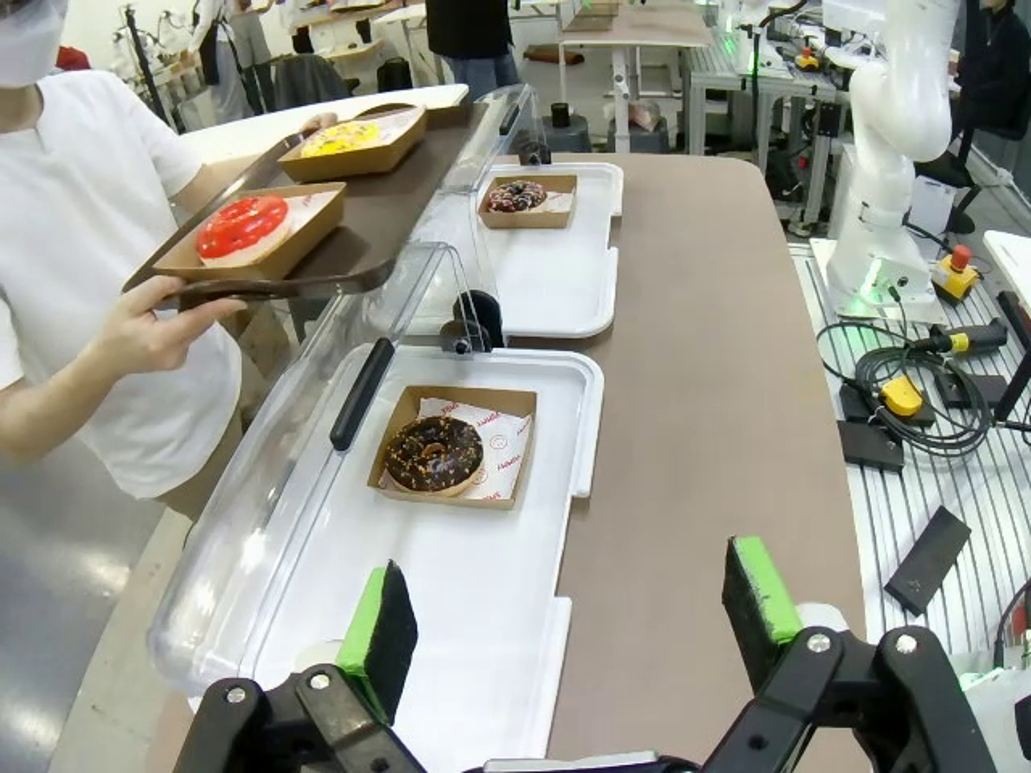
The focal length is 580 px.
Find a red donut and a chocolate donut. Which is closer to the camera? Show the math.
Red donut: pixel (234, 232), depth ~ 42.2 cm
Chocolate donut: pixel (435, 458), depth ~ 54.5 cm
Comparison: 42.2 < 54.5
Closer to the camera: red donut
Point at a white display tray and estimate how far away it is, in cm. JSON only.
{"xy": [480, 567], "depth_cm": 48.0}
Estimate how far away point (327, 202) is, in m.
0.441
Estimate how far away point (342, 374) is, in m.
0.440
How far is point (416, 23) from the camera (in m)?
2.893
